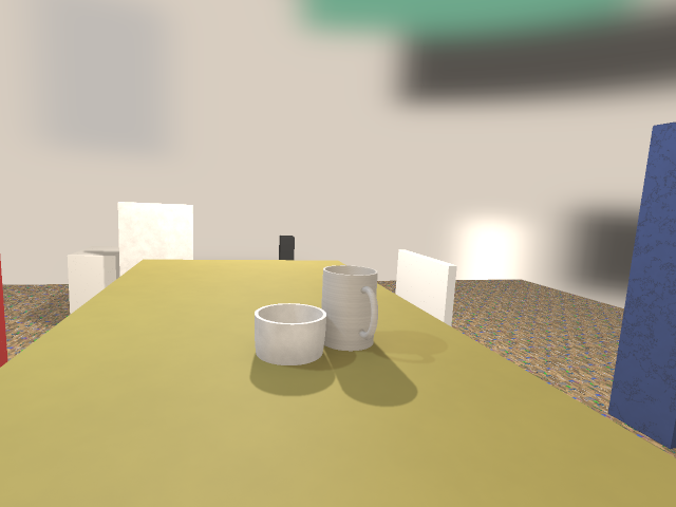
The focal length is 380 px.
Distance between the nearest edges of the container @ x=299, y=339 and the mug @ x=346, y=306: 0.7 centimetres
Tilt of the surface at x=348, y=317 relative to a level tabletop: 90°
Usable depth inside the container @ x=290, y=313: 5.4 centimetres
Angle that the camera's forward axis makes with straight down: 82°
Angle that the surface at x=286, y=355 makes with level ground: 85°
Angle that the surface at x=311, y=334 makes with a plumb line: 1°
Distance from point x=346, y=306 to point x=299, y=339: 9.0 centimetres
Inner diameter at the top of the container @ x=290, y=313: 9.1 centimetres
